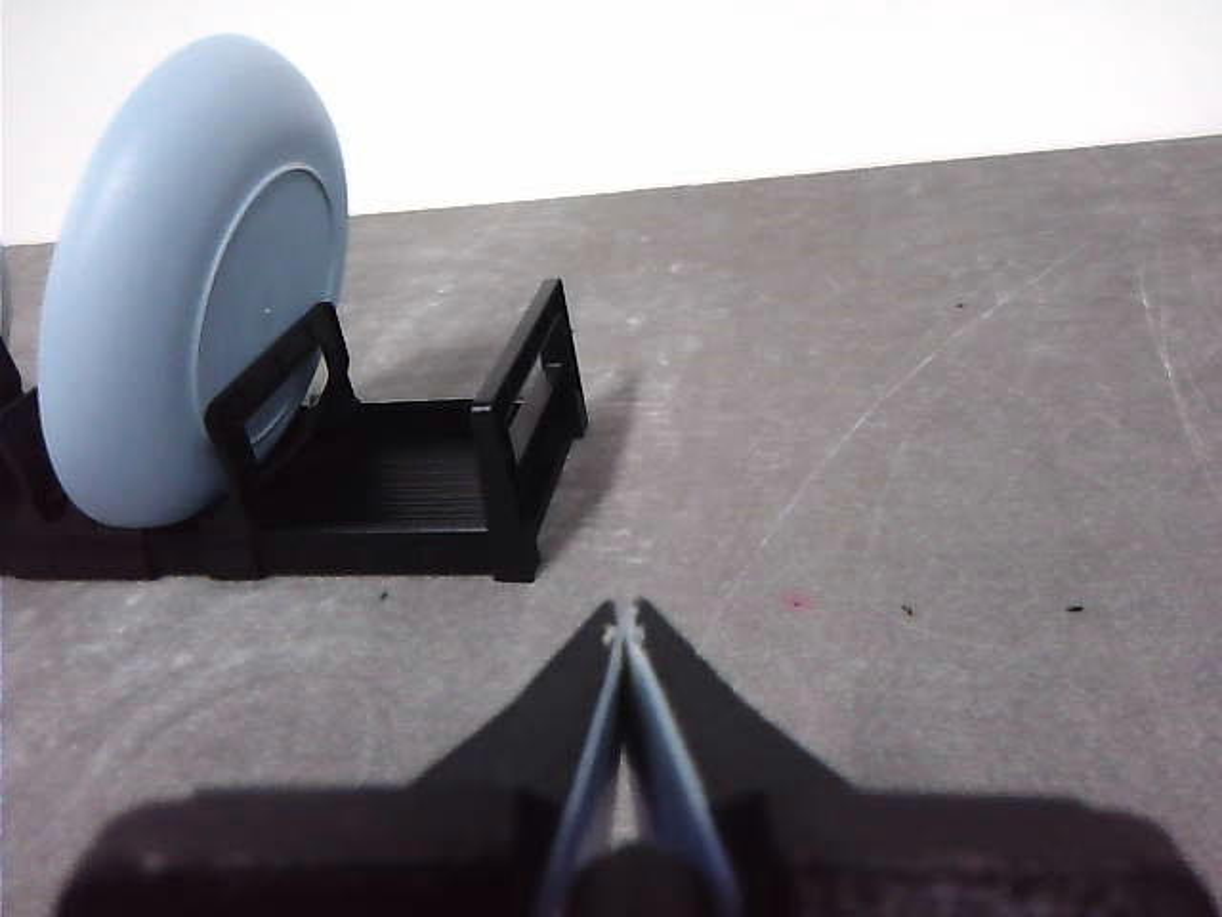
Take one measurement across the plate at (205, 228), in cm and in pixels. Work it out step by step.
Actual size ≈ 17.2 cm
Edge pixels: (62, 481), (303, 78)
Apparent size = √((303 - 62)² + (481 - 78)²) = 470 px
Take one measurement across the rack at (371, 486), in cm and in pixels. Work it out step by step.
Actual size ≈ 11.0 cm
Edge pixels: (294, 323), (294, 574)
Apparent size = 574 - 323 = 251 px
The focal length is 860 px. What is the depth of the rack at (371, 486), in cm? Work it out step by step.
Distance = focal length × actual size / apparent size = 860 × 11.0 / 251 = 37.7 cm
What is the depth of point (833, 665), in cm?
27.9
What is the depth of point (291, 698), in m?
0.298
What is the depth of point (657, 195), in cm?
73.8
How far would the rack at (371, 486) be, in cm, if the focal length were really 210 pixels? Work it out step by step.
Distance = focal length × actual size / apparent size = 210 × 11.0 / 251 = 9.2 cm
